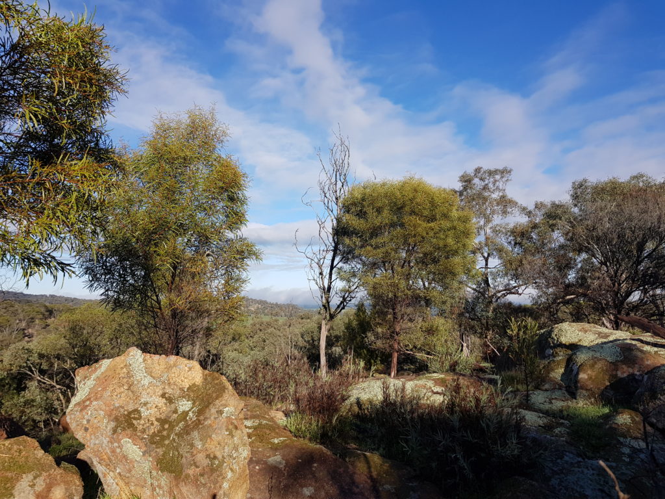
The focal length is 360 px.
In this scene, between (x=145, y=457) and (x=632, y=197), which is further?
(x=632, y=197)

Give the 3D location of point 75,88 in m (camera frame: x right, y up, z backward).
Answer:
(-3.76, 2.36, -5.23)

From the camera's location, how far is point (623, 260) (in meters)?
17.0

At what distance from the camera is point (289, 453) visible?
14.1 ft

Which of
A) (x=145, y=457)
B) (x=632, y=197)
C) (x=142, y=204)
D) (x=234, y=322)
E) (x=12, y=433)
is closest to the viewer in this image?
(x=145, y=457)

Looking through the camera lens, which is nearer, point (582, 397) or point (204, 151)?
point (582, 397)

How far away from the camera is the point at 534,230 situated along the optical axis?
2359 cm

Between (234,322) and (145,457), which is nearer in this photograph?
(145,457)

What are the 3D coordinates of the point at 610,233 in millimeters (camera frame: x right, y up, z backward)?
(13283, 759, -17094)

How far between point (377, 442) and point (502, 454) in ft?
6.78

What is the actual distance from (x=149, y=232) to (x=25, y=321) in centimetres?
3430

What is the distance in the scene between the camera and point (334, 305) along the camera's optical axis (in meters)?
17.6

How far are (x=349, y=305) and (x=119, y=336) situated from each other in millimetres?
11682

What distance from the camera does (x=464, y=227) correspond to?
15625mm

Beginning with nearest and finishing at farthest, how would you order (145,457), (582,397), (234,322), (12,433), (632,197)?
(145,457), (12,433), (582,397), (234,322), (632,197)

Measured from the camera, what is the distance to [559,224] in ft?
71.4

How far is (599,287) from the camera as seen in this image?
677 inches

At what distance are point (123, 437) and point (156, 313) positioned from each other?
22.8 ft

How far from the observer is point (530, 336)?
813cm

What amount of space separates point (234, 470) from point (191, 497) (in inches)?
17.4

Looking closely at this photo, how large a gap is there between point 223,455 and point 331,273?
43.7 feet

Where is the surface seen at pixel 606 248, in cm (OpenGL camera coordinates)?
(1339, 5, -1752)

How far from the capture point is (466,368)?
11680mm
